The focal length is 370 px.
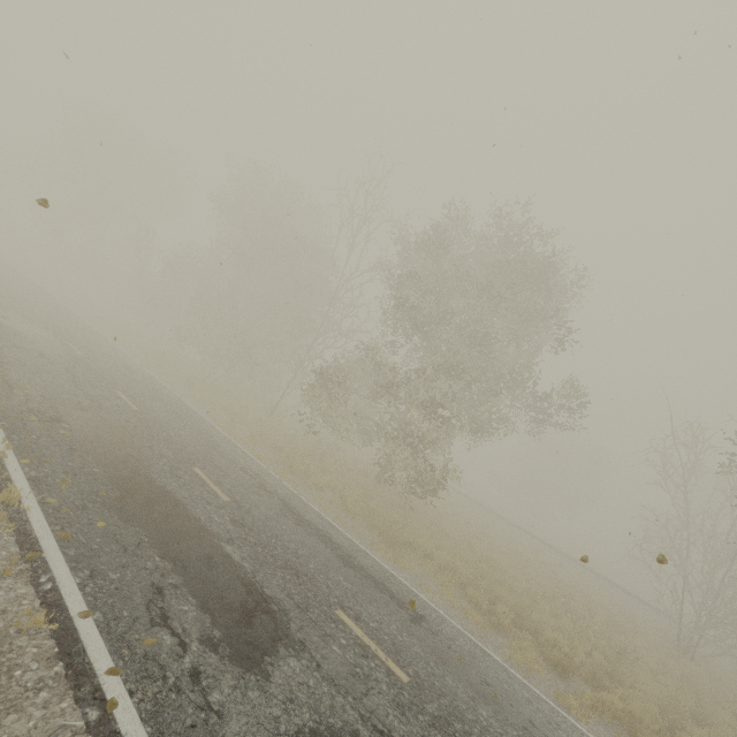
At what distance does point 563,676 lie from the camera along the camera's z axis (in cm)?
917

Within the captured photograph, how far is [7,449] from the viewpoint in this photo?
6.10 m

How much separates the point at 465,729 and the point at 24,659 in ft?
18.0

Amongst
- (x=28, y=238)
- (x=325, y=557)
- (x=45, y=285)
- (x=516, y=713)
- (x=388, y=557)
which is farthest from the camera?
(x=28, y=238)

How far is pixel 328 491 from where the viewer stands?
14.6 m

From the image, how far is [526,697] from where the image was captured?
7062 millimetres

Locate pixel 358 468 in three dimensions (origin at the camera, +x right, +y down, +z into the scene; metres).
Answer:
(-0.57, 5.85, 21.64)

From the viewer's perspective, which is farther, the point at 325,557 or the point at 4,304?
the point at 4,304

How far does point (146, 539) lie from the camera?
5695mm

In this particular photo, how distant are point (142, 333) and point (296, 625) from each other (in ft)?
97.8

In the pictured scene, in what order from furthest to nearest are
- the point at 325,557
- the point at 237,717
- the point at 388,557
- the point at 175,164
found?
1. the point at 175,164
2. the point at 388,557
3. the point at 325,557
4. the point at 237,717

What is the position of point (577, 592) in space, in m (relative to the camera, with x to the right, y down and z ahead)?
(11.31, 12.12, 19.94)

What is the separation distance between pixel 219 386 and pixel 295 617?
18.8 meters

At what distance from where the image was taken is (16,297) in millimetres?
17672

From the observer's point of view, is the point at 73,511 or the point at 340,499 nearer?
the point at 73,511

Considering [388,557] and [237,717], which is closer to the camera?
[237,717]

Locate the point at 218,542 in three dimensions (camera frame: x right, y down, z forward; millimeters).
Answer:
(-2664, 3092, 6531)

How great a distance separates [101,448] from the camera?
7719 millimetres

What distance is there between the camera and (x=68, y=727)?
3133 millimetres

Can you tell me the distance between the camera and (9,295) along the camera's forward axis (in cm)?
1739
